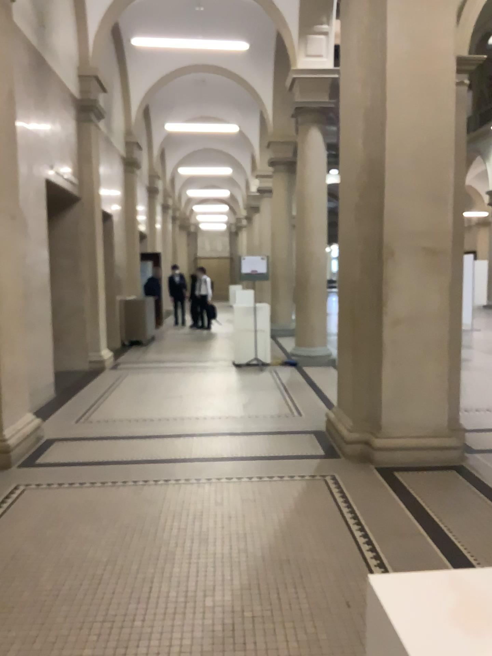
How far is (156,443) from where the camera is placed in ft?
15.9

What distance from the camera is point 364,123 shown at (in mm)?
4402

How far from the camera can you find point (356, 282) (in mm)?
4590

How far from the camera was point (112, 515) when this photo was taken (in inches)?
137

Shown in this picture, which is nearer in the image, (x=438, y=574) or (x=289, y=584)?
(x=438, y=574)

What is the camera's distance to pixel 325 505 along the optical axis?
3.63m

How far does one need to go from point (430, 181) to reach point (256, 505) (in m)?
2.76

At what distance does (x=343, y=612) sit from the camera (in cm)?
248

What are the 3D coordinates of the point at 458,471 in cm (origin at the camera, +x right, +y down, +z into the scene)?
(162, 114, 417)

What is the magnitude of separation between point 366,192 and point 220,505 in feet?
8.78

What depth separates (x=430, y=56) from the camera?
13.8 ft

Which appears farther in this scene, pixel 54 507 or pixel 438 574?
pixel 54 507

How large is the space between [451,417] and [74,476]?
9.97 feet

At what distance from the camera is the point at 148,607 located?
2.53 metres

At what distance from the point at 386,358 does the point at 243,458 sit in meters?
1.42

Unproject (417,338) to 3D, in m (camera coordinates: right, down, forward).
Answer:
(1.37, 0.14, 4.36)

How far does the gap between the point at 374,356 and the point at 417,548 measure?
70.5 inches

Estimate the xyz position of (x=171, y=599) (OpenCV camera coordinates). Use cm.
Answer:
(-34, 131, 259)

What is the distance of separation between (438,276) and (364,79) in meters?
1.67

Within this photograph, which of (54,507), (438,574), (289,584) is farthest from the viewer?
(54,507)

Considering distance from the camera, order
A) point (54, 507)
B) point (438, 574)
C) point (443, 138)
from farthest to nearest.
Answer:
point (443, 138), point (54, 507), point (438, 574)

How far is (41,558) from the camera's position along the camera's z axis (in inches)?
117
